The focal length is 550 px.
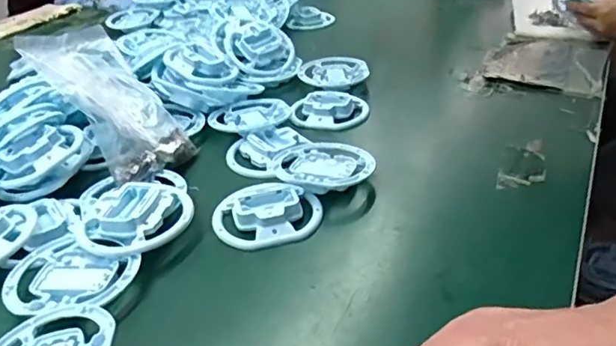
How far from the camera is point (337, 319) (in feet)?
1.373

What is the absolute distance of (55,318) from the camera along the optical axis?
411 millimetres

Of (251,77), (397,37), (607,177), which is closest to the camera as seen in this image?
(251,77)

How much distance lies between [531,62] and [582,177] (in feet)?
0.798

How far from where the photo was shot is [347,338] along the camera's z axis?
0.397m

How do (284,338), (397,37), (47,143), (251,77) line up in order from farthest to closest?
(397,37) → (251,77) → (47,143) → (284,338)

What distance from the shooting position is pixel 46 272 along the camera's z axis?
47.0 cm

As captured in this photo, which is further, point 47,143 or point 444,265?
point 47,143

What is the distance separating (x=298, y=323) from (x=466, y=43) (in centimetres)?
108.9

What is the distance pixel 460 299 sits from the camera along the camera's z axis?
0.437 metres

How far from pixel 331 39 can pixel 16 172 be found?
992mm

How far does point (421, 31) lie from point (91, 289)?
3.671 ft

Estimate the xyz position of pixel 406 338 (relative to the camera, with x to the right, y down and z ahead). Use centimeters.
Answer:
(6.9, 11.7, 38.5)

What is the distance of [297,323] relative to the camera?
0.418 metres

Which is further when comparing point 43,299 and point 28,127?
point 28,127

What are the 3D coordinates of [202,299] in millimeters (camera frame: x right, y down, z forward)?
(-86, 104, 448)

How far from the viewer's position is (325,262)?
0.481m

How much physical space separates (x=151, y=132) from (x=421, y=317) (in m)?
0.372

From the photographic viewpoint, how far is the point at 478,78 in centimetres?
80.6

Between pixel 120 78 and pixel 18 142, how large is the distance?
13.7 cm

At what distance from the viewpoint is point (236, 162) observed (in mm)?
641

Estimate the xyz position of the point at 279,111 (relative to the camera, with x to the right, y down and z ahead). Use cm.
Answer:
(-3.7, -8.0, 71.4)

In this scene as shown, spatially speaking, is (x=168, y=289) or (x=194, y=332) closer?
(x=194, y=332)
